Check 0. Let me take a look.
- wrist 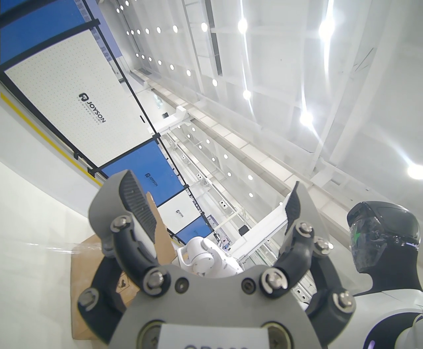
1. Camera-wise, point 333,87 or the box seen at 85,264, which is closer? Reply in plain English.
It's the box seen at 85,264.
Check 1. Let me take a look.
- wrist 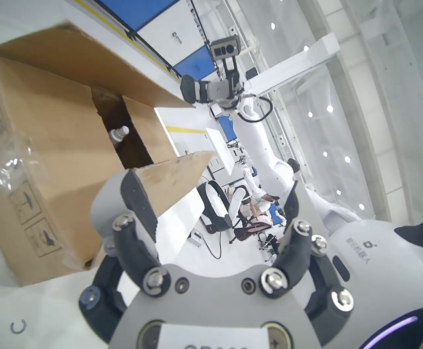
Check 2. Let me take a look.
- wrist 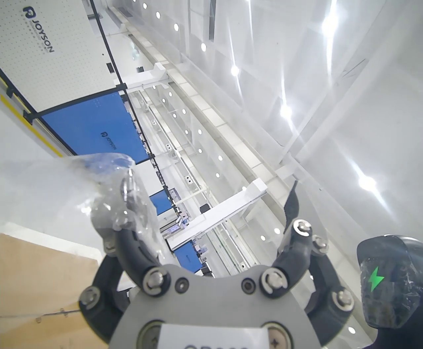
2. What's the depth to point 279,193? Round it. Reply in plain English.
Depth: 18 ft.
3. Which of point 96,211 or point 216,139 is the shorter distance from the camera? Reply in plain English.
Point 96,211.
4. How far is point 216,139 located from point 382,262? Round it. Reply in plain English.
Straight line: 22 ft.
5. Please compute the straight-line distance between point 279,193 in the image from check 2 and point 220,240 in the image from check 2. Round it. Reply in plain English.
About 12 ft apart.
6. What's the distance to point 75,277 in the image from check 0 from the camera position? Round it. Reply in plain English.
Around 1 ft.
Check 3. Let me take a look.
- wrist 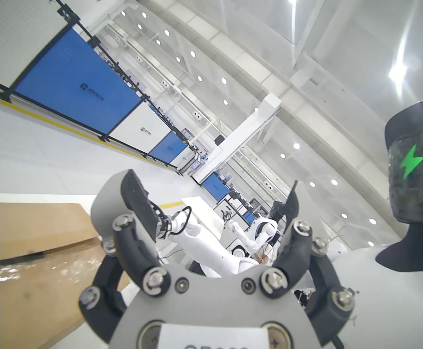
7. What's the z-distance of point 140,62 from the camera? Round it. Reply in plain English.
The depth is 21 ft.
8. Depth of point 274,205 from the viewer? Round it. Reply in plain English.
7 ft or so.
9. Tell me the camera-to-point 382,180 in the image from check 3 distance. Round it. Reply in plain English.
Somewhere near 15 ft.
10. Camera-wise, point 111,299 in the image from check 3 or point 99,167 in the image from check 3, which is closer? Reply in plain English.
It's point 111,299 in the image from check 3.
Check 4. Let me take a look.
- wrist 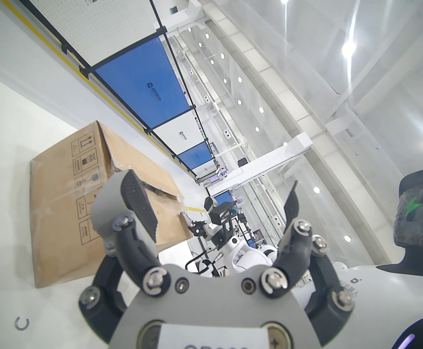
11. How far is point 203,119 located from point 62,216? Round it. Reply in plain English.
23 ft or so.
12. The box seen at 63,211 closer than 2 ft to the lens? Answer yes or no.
yes
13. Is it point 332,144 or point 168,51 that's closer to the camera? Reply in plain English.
Point 168,51, it seems.
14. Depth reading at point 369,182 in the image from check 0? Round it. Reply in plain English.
Maybe 14 ft.
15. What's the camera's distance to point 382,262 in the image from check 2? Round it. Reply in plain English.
Close to 1 ft.
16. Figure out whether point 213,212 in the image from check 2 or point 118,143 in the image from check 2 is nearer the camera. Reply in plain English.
Point 118,143 in the image from check 2 is in front.
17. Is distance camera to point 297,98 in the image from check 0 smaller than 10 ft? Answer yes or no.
no
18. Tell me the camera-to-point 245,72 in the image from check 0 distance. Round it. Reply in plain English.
It's about 18 ft away.
